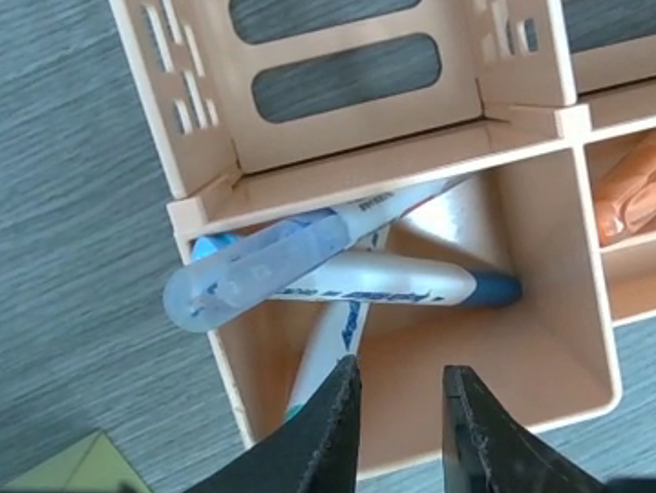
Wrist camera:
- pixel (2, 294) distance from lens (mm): 241
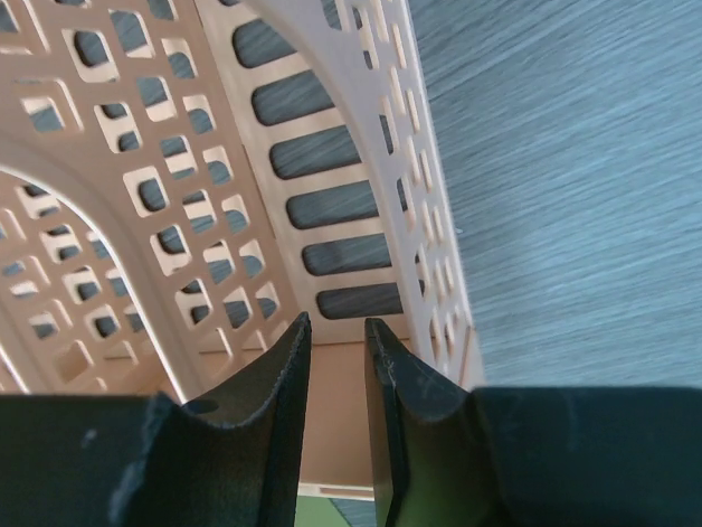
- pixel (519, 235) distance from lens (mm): 175
